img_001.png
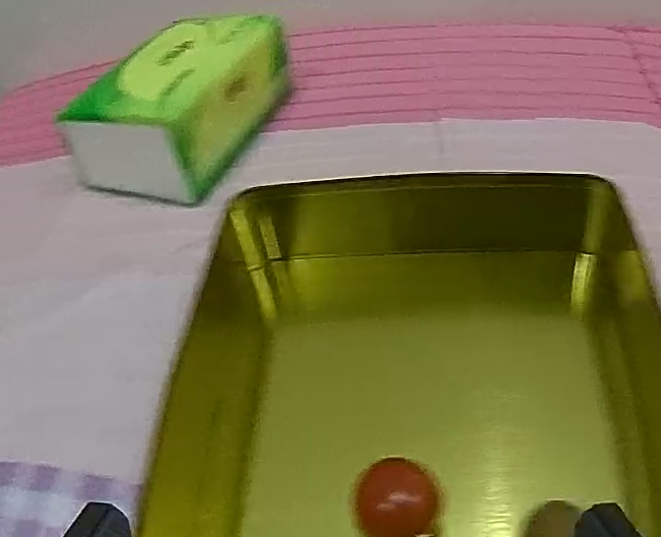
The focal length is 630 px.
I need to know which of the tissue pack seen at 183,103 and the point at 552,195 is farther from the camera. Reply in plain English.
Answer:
The tissue pack seen at 183,103, it's more distant.
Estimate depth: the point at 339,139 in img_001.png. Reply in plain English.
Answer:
Approximately 39.0 cm.
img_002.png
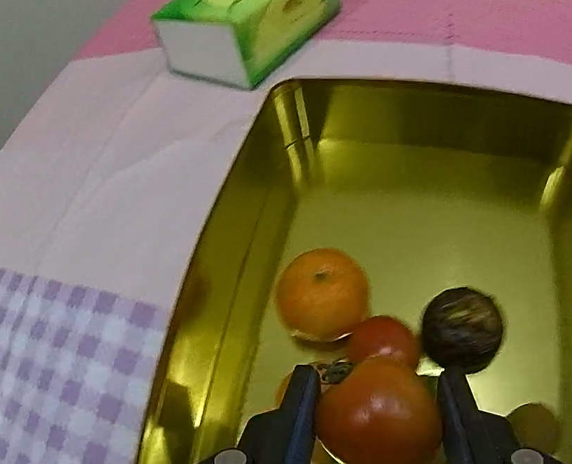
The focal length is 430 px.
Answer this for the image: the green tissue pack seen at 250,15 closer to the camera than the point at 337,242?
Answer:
Nope.
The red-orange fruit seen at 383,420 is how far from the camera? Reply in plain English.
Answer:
9.6 cm from the camera.
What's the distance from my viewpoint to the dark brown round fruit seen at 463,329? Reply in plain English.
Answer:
Depth: 15.8 cm.
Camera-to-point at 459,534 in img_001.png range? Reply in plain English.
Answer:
20.7 cm.
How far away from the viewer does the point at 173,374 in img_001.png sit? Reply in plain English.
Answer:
21.6 cm.
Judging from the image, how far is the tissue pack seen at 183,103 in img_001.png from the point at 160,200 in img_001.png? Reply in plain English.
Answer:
Just about 6.7 cm.
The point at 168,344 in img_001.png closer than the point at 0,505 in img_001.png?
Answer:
Nope.
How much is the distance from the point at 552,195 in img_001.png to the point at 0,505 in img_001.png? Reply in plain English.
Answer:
Close to 28.5 cm.
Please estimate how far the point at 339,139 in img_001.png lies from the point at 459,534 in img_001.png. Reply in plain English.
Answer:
Around 25.7 cm, point to point.
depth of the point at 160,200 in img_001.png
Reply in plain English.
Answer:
Roughly 37.4 cm from the viewpoint.
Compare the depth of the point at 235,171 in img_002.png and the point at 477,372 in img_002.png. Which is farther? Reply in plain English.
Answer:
The point at 235,171 in img_002.png is the more distant one.
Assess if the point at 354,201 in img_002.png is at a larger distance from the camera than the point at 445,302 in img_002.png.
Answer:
Yep.
